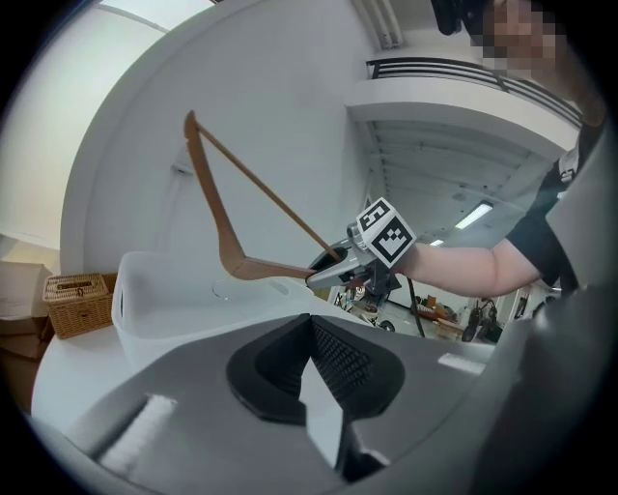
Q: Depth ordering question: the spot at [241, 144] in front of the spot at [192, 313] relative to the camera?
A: no
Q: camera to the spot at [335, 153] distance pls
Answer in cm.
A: 115.4 cm
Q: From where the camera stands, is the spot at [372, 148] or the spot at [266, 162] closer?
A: the spot at [266, 162]
